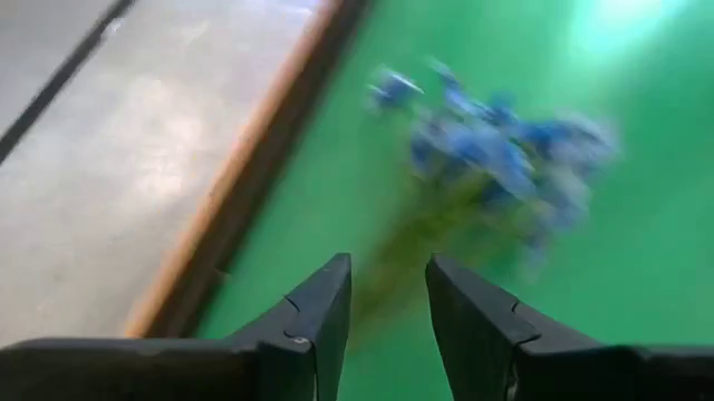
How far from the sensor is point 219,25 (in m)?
1.387

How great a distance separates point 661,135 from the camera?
224mm

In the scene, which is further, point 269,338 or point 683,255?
point 683,255

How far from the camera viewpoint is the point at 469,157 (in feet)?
0.597

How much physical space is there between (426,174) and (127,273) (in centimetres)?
112.7

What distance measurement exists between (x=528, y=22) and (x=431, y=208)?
171mm

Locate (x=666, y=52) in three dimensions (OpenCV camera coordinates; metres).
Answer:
(0.212, -0.105, 0.247)

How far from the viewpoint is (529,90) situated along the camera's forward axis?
0.238 m

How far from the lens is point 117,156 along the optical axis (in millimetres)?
1182

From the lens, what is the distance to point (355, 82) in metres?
0.243

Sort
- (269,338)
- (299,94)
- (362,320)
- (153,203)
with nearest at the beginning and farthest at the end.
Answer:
1. (269,338)
2. (362,320)
3. (299,94)
4. (153,203)

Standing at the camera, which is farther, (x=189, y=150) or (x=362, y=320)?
(x=189, y=150)

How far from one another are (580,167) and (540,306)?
0.172 meters

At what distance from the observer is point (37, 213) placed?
111.6 centimetres

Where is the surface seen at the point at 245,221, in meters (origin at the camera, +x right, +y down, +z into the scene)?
(-0.064, 0.010, 0.202)

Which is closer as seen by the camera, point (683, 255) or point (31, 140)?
point (683, 255)

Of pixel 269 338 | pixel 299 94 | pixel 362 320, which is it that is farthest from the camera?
pixel 299 94

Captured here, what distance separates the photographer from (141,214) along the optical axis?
3.635ft

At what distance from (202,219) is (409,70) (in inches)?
6.44

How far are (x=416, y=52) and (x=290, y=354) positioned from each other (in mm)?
243

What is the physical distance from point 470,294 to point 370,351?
0.121 metres

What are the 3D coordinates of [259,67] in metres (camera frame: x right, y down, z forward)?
(-0.365, -0.494, 1.301)

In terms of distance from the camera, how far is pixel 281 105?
222 mm
